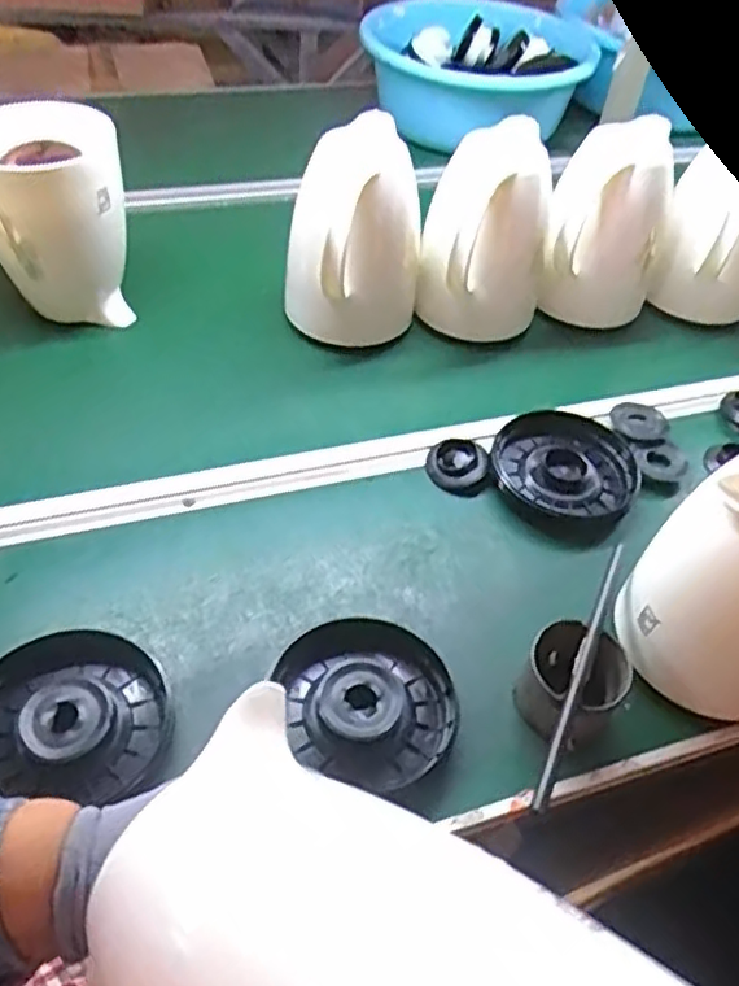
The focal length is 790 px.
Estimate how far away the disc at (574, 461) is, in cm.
74.8
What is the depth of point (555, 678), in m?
0.55
